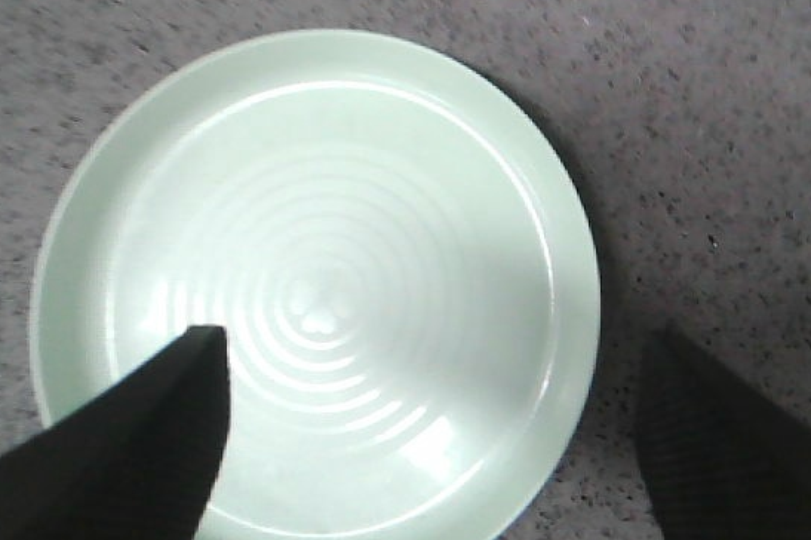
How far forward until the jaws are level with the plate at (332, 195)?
5.6 inches from the fingertips.
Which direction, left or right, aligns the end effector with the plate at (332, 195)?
Should be left.
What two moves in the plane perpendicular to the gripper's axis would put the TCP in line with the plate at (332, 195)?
It's 1.4 inches to the left and 0.8 inches down.
